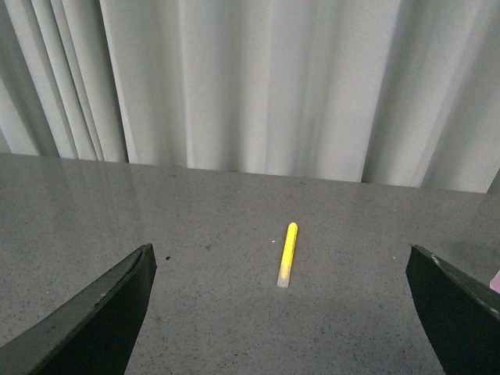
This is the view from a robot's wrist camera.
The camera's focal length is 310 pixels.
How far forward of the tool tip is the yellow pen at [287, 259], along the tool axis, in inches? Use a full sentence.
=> Only counting the approach direction, the yellow pen at [287, 259] is forward of the fingertip plane by 10.7 inches.
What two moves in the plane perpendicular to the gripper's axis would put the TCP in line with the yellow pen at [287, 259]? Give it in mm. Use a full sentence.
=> The alignment correction needed for the yellow pen at [287, 259] in the gripper's frame is 46 millimetres right and 248 millimetres down.
